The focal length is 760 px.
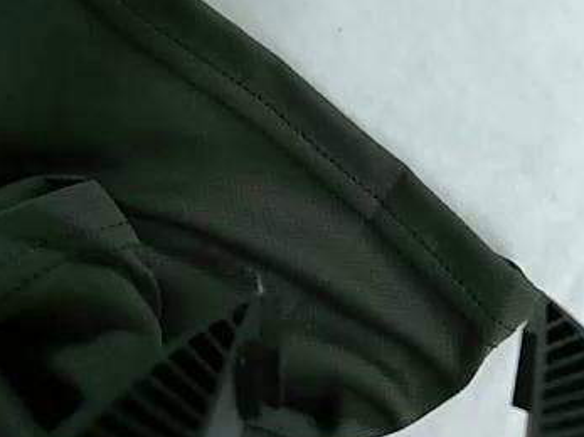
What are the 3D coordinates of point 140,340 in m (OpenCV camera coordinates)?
(-0.035, 0.028, 0.178)

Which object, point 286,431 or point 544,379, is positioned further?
point 286,431

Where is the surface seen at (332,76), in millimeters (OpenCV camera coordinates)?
(10, -36, 192)

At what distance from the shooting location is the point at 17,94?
183mm

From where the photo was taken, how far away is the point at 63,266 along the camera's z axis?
0.17 m

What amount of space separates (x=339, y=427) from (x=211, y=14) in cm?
11.2

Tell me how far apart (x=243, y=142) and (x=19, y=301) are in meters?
0.06

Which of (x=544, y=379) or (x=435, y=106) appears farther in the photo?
(x=435, y=106)

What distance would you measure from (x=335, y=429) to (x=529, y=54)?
11.0 centimetres

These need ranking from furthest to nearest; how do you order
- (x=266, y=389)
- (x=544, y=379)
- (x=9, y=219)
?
1. (x=9, y=219)
2. (x=266, y=389)
3. (x=544, y=379)

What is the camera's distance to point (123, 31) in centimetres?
17.5

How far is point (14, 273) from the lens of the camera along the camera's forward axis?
17.5 cm

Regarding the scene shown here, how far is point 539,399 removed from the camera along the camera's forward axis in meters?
0.10

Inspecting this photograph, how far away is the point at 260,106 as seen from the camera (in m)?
0.19

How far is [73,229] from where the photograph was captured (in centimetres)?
17.4

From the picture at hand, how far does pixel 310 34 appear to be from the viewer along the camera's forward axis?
0.19 metres

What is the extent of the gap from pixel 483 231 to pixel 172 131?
8.5cm

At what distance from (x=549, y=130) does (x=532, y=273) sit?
0.04m

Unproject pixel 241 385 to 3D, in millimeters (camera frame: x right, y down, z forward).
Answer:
(-8, 26, 118)

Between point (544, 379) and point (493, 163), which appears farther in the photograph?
point (493, 163)

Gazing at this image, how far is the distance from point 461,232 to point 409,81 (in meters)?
0.04

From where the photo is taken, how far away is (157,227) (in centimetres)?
19.3

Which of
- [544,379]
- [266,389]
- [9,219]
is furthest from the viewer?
[9,219]
